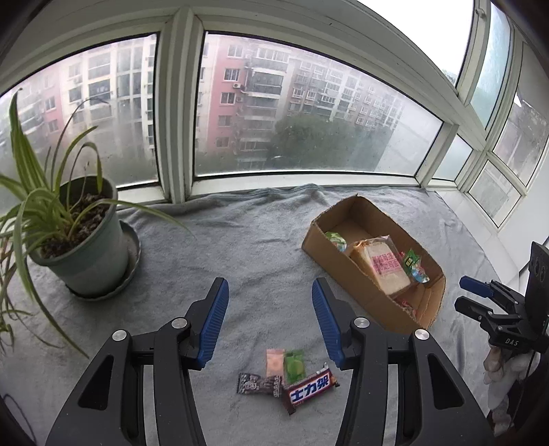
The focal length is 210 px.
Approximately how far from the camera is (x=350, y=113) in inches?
16.50

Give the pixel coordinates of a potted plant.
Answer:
(79,240)

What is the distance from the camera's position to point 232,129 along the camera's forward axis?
35.9 centimetres

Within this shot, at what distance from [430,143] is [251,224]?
0.773 m

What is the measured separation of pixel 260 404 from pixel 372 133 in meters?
0.624

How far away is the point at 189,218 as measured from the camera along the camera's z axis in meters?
0.354

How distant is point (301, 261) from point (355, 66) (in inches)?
15.96

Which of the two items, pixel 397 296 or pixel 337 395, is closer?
pixel 337 395

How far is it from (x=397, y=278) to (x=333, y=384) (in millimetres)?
201

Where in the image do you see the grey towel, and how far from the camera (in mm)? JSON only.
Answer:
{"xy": [240, 247], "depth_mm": 337}

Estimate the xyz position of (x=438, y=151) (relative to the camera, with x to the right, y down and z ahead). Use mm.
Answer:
(661, -301, 593)

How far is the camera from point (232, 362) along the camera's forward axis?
0.212 m

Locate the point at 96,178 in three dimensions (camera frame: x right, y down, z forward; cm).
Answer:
(-24.1, -6.8, 21.4)

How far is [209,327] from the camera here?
0.076 metres

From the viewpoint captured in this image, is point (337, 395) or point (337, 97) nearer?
point (337, 395)

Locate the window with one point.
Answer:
[302,113]

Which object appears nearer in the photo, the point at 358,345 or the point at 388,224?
the point at 358,345

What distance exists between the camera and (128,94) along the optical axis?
0.740ft

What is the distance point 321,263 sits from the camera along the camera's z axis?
0.336 metres

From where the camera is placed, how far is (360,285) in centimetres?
28.3
